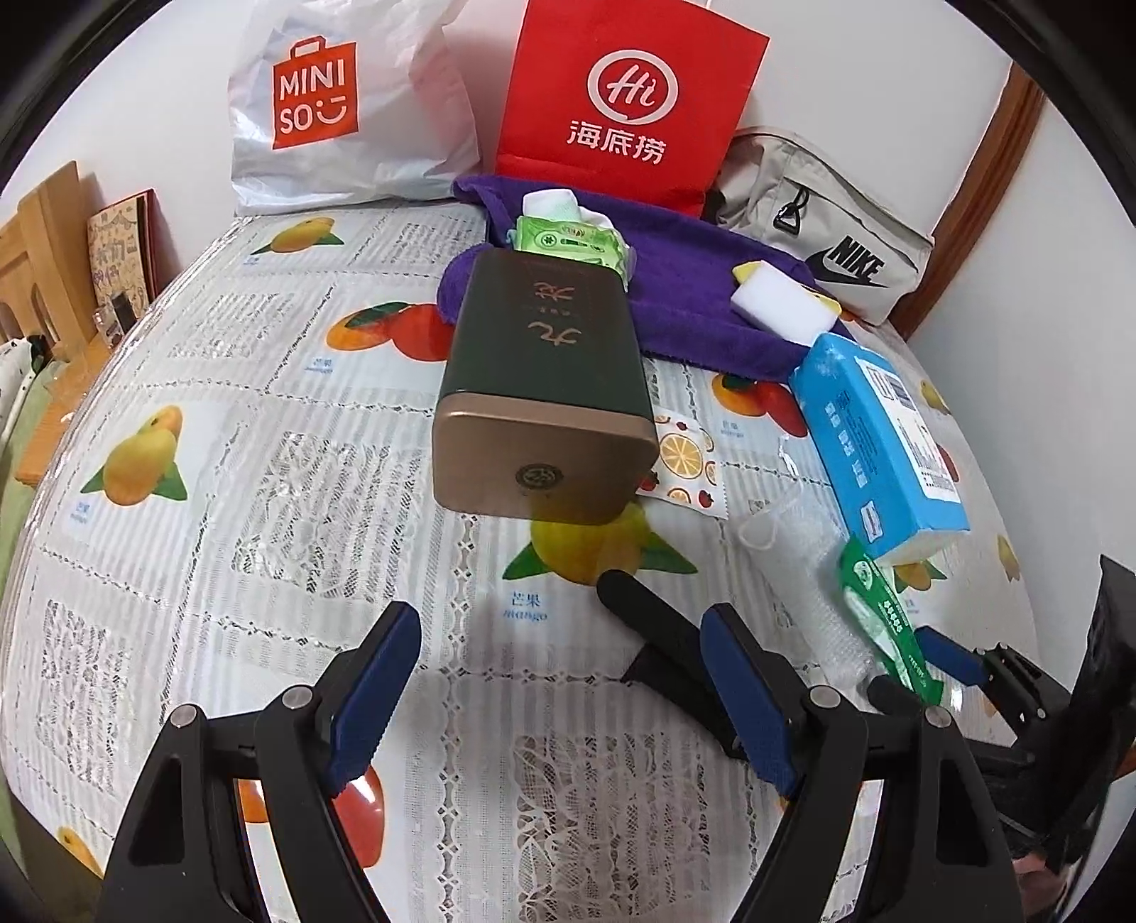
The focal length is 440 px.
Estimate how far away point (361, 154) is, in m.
0.259
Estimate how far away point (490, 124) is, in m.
0.328
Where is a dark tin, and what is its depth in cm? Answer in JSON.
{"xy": [544, 397], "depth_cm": 14.5}
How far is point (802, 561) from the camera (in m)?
0.213
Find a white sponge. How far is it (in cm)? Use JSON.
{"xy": [780, 301], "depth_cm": 29.2}
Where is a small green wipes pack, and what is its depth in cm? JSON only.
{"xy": [568, 241], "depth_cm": 24.6}
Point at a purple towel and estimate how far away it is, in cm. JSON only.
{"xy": [703, 299], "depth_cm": 33.3}
